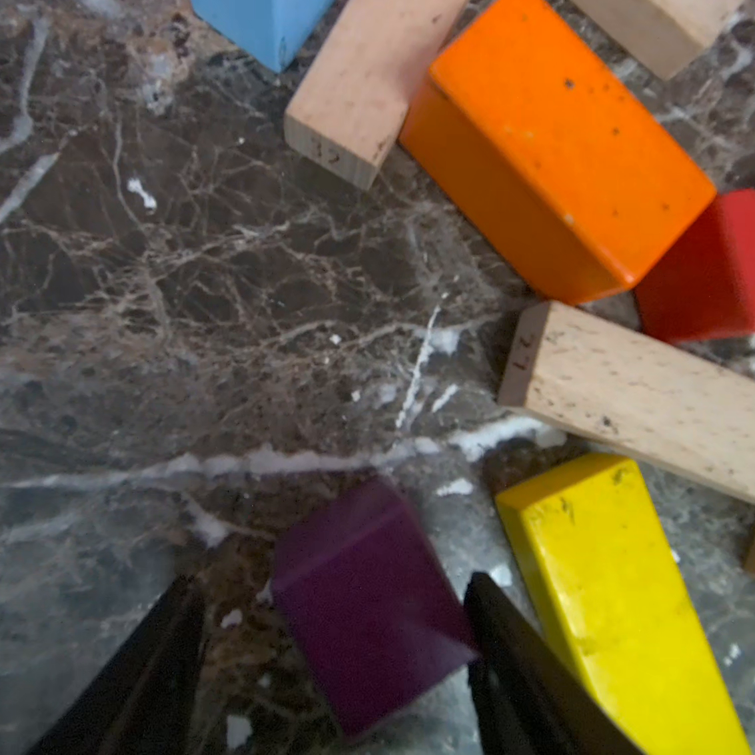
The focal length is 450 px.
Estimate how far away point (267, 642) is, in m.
0.10
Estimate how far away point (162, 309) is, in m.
0.11
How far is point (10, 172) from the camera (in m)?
0.11
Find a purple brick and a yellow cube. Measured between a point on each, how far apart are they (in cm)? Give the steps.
Purple brick: at (364, 598), depth ≈ 8.1 cm
Yellow cube: at (582, 523), depth ≈ 9.7 cm
Offset in the image plane ≈ 4.9 cm
Depth offset = 9.7 − 8.1 = 1.6 cm
Distance = √(offset in the image plane² + depth offset²) = √(4.9² + 1.6²) = 5.2 cm
